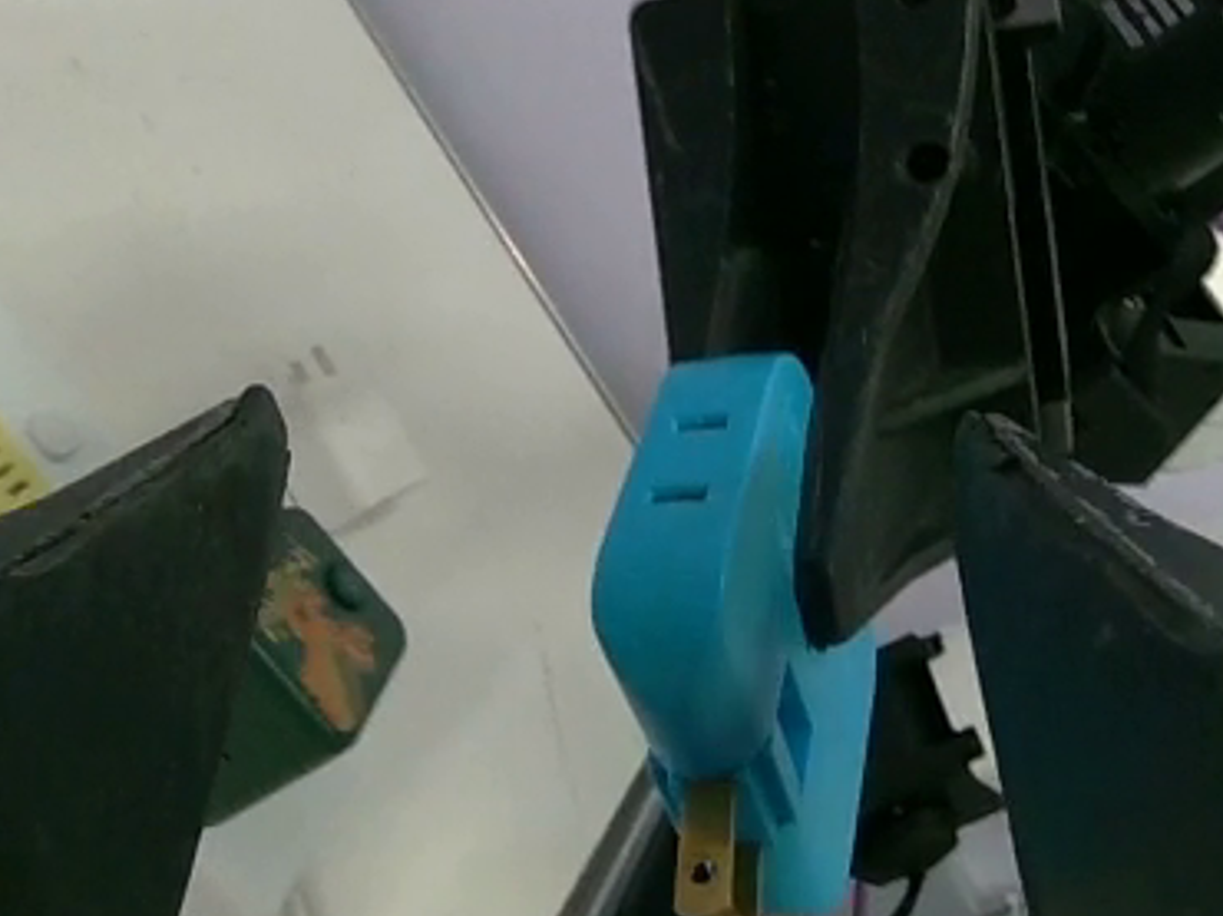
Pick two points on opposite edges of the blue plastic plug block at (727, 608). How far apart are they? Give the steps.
True span ≈ 7.2 cm
Opposite edges: (670, 375), (803, 914)
Apparent span = sqrt((803 - 670)^2 + (914 - 375)^2) = 555 px
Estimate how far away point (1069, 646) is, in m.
0.106
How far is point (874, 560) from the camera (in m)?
0.183
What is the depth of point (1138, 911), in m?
0.090
